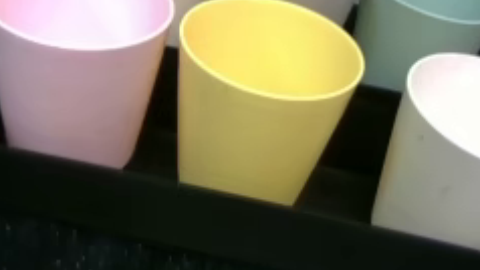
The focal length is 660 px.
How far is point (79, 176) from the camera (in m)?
0.26
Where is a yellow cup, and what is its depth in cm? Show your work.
Pixel: (269, 65)
Opposite edges: (240, 194), (282, 1)
Size in the image = √((282 - 240)² + (194 - 1)²) = 198 px
Physical size ≈ 8.8 cm
Distance = focal length × physical size / size in the image = 660 × 8.8 / 198 = 29.3 cm
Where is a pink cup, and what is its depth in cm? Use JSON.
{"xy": [77, 13], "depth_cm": 29.4}
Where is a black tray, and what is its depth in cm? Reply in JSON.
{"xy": [319, 240], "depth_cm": 27.2}
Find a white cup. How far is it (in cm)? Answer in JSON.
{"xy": [462, 148], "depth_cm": 23.7}
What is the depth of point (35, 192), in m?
0.27
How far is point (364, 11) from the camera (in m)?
0.36
